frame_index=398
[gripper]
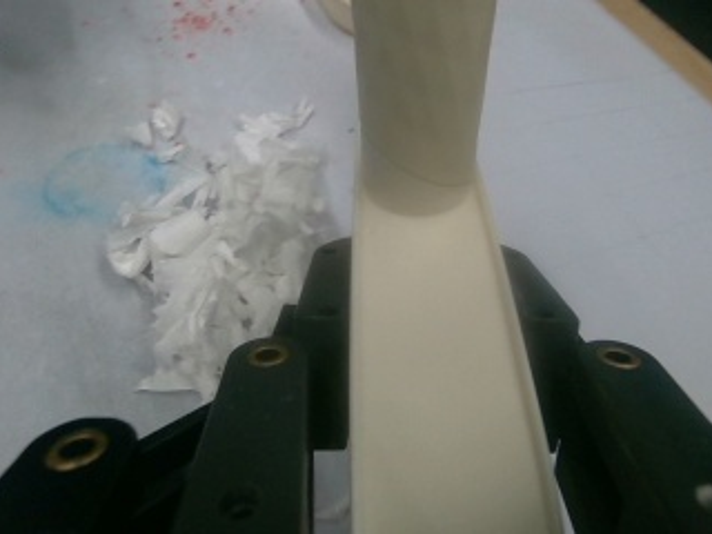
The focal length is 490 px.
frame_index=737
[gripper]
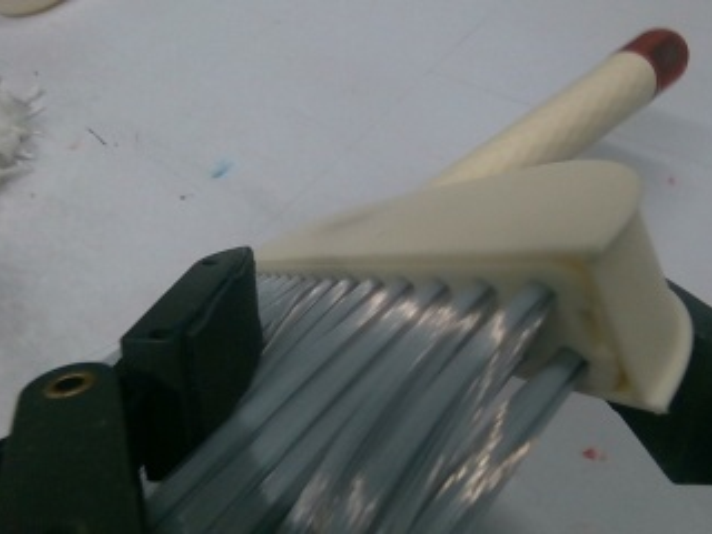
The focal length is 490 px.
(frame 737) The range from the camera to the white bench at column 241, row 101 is 273 millimeters.
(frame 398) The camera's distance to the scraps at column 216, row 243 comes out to 196 millimeters.
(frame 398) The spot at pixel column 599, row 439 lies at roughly 61 millimeters from the camera.
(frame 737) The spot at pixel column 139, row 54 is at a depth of 319 millimeters.
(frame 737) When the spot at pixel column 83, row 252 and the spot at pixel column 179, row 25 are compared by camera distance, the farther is the spot at pixel column 179, row 25.
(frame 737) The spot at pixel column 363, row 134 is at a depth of 243 millimeters.
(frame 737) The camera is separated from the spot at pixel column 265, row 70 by 288 millimeters.
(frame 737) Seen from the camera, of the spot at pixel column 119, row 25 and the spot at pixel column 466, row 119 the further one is the spot at pixel column 119, row 25.
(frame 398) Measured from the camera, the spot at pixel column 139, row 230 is 193 millimeters away.
